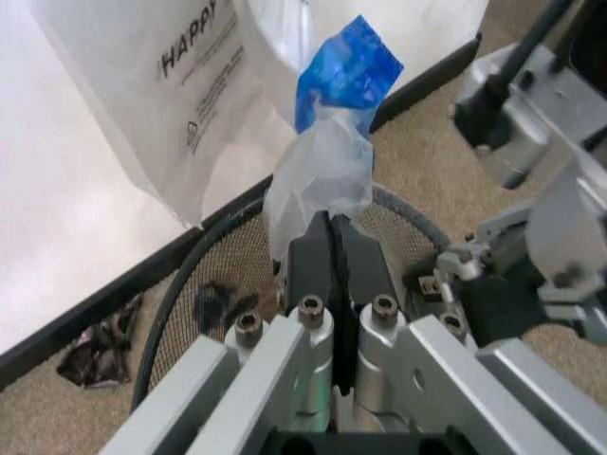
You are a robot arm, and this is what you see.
Looking at this photo, what's the depth of the point at column 475, row 207?

53.6 centimetres

Not the pixel distance, the real one: how far is the point at column 354, row 200 from the point at column 424, row 196?

43.4 centimetres

Between the point at column 512, row 81 and the point at column 424, row 196, which is nearer the lens?

the point at column 512, row 81

Report the point-to-point distance between the point at column 364, row 358 and the point at column 29, row 433.

53.8 centimetres

